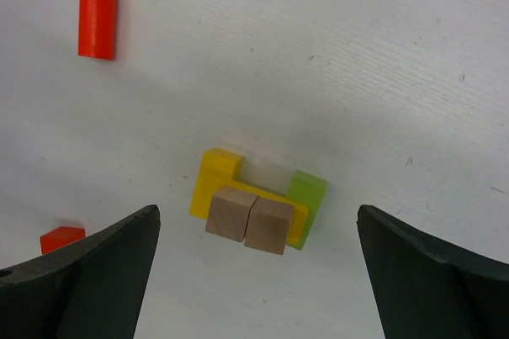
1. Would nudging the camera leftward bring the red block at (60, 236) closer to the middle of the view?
Yes
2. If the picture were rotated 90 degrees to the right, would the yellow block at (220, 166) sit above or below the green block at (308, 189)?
Above
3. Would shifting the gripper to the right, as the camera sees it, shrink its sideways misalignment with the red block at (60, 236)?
No
